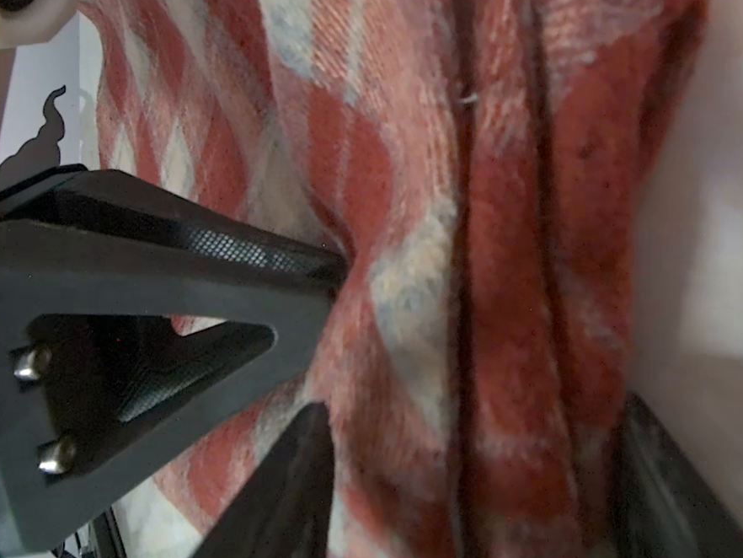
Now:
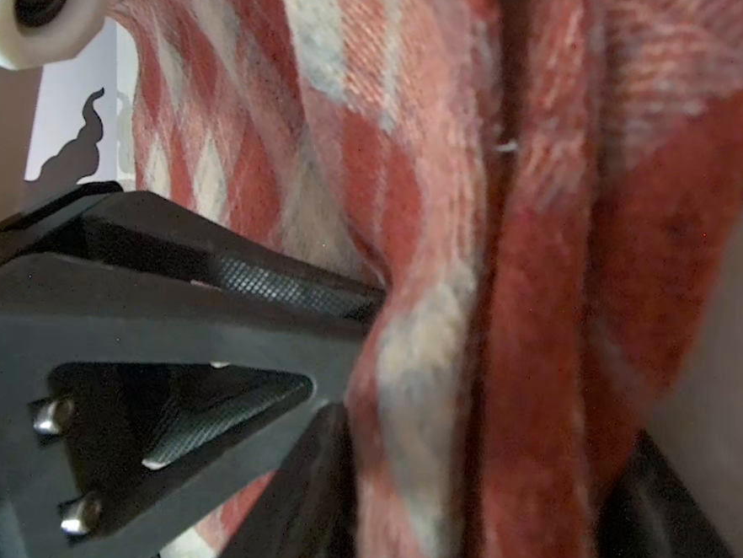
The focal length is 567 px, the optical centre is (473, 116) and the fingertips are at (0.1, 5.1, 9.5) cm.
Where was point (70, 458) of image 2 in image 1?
[47, 404]
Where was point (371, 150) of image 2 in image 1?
[335, 122]
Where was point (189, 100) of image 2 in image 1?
[156, 89]
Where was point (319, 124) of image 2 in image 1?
[287, 99]
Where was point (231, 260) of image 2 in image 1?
[198, 228]
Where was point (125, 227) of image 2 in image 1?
[96, 199]
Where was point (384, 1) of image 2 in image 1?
out of view
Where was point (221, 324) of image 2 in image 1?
[191, 280]
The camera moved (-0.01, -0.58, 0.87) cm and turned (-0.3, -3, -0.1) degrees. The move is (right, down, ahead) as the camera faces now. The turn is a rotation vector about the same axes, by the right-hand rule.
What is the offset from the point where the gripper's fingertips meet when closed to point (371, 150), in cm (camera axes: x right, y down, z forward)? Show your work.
Same point in image 1: (335, 122)
Lens distortion: small
With the camera's turn undone = (335, 122) rotated by (0.3, 3, 0.1) degrees = (366, 119)
Parallax in y = 119 - 150 = -31 px
Pixels from centre = 119 - 116 = 3 px
Depth = (focal length · move down - pixels from centre · move ahead) / parallax = (567 · (-0.58) - 3 · 0.87) / (-31) = (-328.86 - 2.61) / (-31) = -331.47 / (-31) = 10.7 cm
Right of the camera = (x - centre x) · depth / focal length = (371 - 473) · 10.7 / 567 = -1.9 cm
Down from the camera = (y - centre y) · depth / focal length = (150 - 116) · 10.7 / 567 = 0.6 cm
Offset = (right, down, depth) - fingertips = (-1.9, 0.6, 10.7) - (0.1, 5.1, 9.5) = (-2.0, -4.5, 1.2) cm
Would the fingertips close on that exact spot? no
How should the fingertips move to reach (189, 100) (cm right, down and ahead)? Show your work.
Same point in image 1: (156, 89)
Lens distortion: small, but non-square pixels can throw off triangulation
Depth by eye ≈ 23.0 cm
Right of the camera = (x - centre x) · depth / focal length = (189 - 473) · 23.0 / 567 = -11.5 cm
Down from the camera = (y - centre y) · depth / focal length = (100 - 116) · 23.0 / 567 = -0.6 cm
Offset = (right, down, depth) - fingertips = (-11.5, -0.6, 23.0) - (0.1, 5.1, 9.5) = (-11.6, -5.7, 13.5) cm
Would the fingertips close on that exact spot? no
